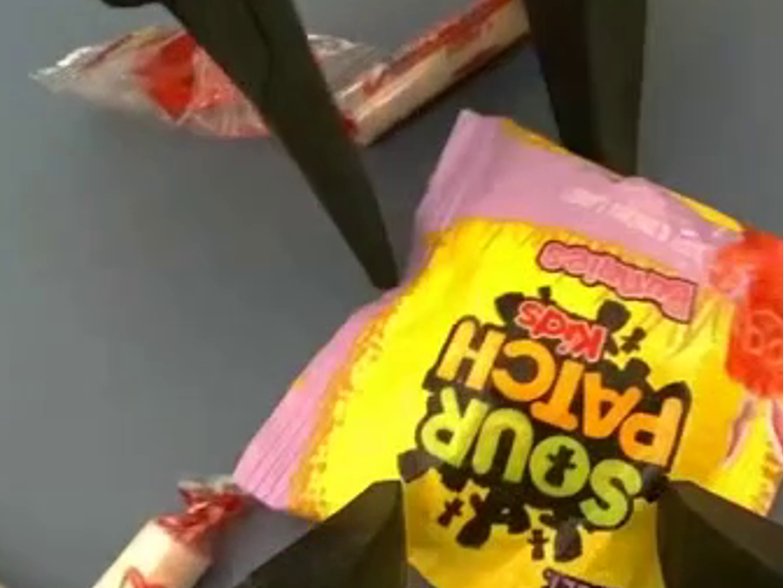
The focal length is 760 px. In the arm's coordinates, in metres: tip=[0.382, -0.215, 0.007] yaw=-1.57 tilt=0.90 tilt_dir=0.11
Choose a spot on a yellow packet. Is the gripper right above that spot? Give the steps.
Yellow packet: pixel (562, 414)
Spot straight below the gripper: (532, 529)
Gap right in the picture ≈ 0.005 m
Gap up in the picture ≈ 0.014 m
Picture right, in the arm's axes = (cos(yaw), sin(yaw)) = (cos(-1.57), sin(-1.57)) = (0.001, -1.000)
Picture up, in the arm's axes = (-sin(yaw), cos(yaw)) = (1.000, 0.001)
Move = gap right × picture right + gap up × picture up = 0.005 × (0.001, -1.000) + 0.014 × (1.000, 0.001) = (0.014, -0.005) m
Goal = tip + move = (0.382, -0.215) + (0.014, -0.005) = (0.396, -0.220) m
Length of the move = √(0.014² + (-0.005)²) = 0.015 m
Lined up (within 0.02 m)? 0.015 < 0.02, so yes
